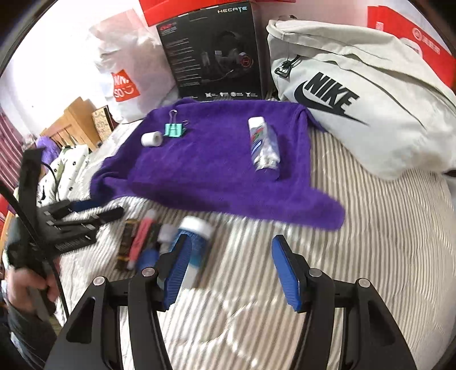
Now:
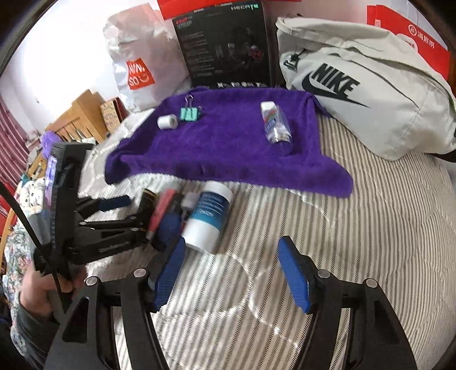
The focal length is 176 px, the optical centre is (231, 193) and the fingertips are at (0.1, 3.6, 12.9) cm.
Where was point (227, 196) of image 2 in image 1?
[206, 232]
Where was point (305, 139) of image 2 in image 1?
[295, 161]
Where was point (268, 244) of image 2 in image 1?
[248, 282]
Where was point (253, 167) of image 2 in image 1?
[237, 195]
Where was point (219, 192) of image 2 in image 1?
[198, 230]
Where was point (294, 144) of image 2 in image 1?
[282, 167]
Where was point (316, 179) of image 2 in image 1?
[303, 214]
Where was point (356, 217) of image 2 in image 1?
[346, 251]
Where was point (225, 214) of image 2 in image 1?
[205, 250]
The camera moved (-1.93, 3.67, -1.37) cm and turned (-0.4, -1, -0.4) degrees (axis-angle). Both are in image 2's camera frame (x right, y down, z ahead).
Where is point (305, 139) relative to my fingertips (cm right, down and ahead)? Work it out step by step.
Match in image 1: (295, 161)
Lens distortion: too large to triangulate
Estimated depth ≈ 24.2 cm
Right of the camera ≈ 11.2 cm
Down from the camera ≈ -8.3 cm
From the fingertips = (right, down, depth) - fingertips = (11.2, -8.3, 24.2) - (0.1, 3.6, 12.9) = (11.1, -11.9, 11.3) cm
Between the fingers? no
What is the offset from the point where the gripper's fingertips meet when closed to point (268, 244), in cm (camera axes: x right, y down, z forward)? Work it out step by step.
Match in image 1: (248, 282)
Lens distortion: too large to triangulate
Estimated depth ≈ 17.9 cm
Right of the camera ≈ 3.9 cm
Down from the camera ≈ 5.4 cm
From the fingertips = (right, down, depth) - fingertips = (3.9, 5.4, 17.9) - (0.1, 3.6, 12.9) = (3.8, 1.8, 5.0) cm
Between the fingers? no
